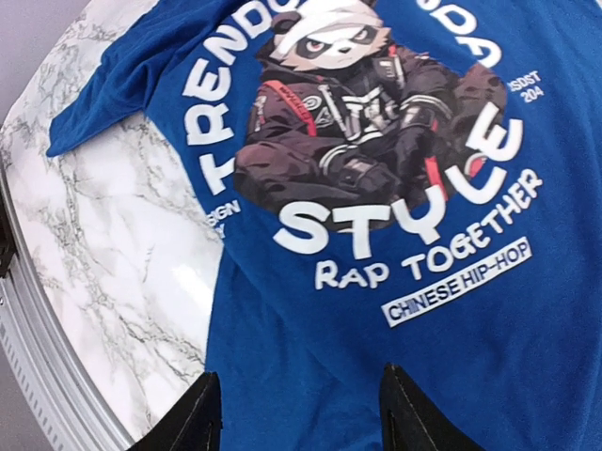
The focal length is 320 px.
the surface at (x=361, y=176) camera depth - 0.177 m
sensor-to-surface at (x=378, y=248) distance - 0.166 m
the surface at (x=93, y=269) depth estimate - 0.228 m
